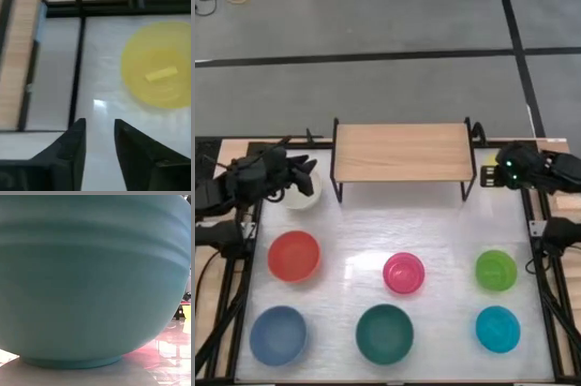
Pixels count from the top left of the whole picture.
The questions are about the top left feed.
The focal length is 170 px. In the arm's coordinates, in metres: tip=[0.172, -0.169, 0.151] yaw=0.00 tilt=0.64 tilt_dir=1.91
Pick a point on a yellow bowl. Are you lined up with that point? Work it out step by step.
Yellow bowl: at (171, 64)
Where the gripper would land if lowered straight down: (116, 132)
Gap right in the picture ~ 0.090 m
Gap up in the picture ~ 0.104 m
Picture right, in the arm's axes = (cos(yaw), sin(yaw)) = (cos(0.00), sin(0.00)) = (1.000, 0.000)
Picture up, in the arm's axes = (-sin(yaw), cos(yaw)) = (0.000, 1.000)
Move = gap right * picture right + gap up * picture up = 0.090 * (1.000, 0.000) + 0.104 * (0.000, 1.000) = (0.090, 0.104) m
Goal = tip + move = (0.172, -0.169) + (0.090, 0.104) = (0.262, -0.065) m
Distance to move = sqrt(0.090**2 + 0.104**2) = 0.138 m
Lined up (within 0.02 m)? 0.138 >= 0.02, so no
